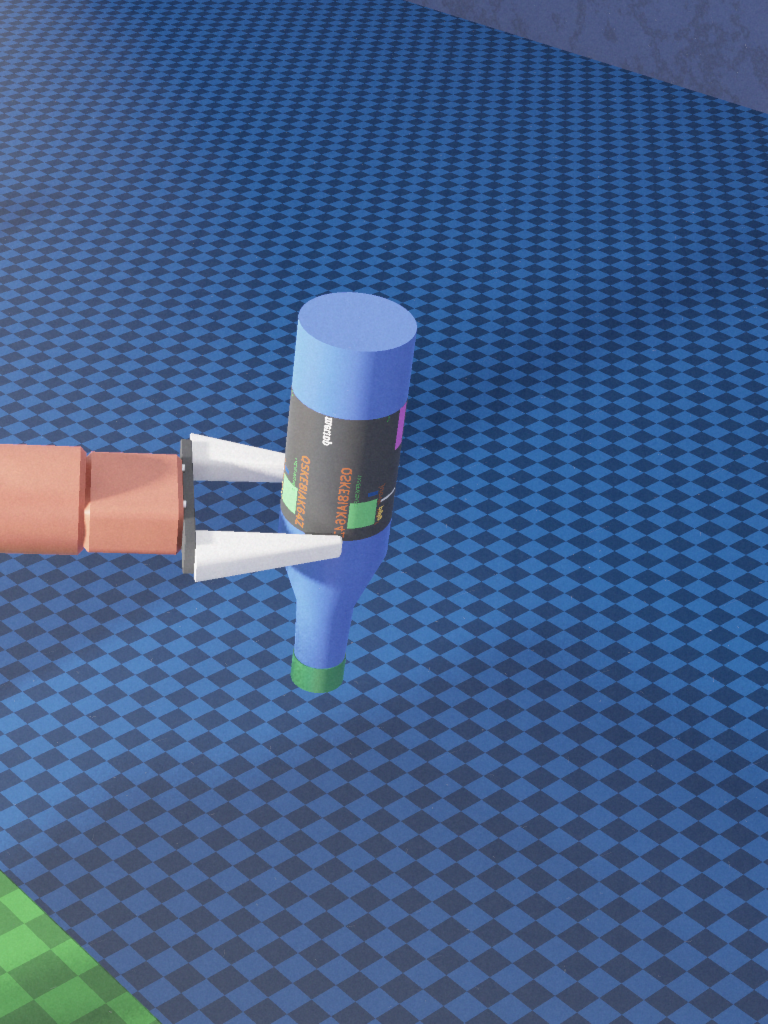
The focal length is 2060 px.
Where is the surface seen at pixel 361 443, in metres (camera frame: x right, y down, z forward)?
(-0.011, -0.035, 1.042)

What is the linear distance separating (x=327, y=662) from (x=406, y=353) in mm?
204

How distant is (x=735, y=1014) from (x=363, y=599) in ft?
2.894

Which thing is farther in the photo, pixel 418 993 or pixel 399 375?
pixel 418 993

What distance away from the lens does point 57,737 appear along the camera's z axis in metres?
2.524

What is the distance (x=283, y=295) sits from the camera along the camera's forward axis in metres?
3.650

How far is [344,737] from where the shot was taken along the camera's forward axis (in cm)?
251.3

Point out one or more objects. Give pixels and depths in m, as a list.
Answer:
- bottle (342, 463): 1.048 m

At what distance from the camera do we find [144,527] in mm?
1059

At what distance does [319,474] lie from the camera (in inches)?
41.53

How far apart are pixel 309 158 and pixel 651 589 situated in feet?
5.745

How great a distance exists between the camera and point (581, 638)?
2690 mm

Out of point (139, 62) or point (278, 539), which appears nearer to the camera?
point (278, 539)

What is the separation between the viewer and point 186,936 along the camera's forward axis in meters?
2.209

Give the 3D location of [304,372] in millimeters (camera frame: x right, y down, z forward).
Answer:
(-40, -70, 1033)

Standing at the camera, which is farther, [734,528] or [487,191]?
[487,191]

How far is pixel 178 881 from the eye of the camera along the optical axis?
228.7 cm
